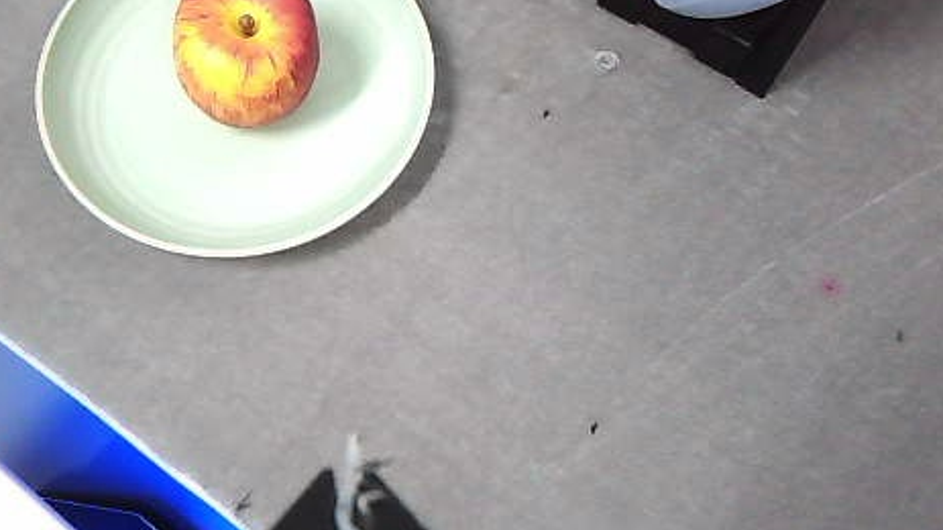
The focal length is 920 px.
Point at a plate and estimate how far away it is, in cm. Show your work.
Location: (355, 137)
Opposite edges: (35, 85), (434, 85)
Apparent span = 434 - 35 = 399 px
Physical span ≈ 19.8 cm
Distance = focal length * physical span / apparent span = 920 * 19.8 / 399 = 45.7 cm
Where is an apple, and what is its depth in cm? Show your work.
Location: (245, 43)
Opposite edges: (174, 44), (318, 44)
Apparent span = 318 - 174 = 144 px
Physical span ≈ 6.6 cm
Distance = focal length * physical span / apparent span = 920 * 6.6 / 144 = 42.2 cm
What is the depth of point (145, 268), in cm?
45.2
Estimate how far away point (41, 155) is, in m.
0.475
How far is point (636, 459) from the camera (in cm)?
41.0
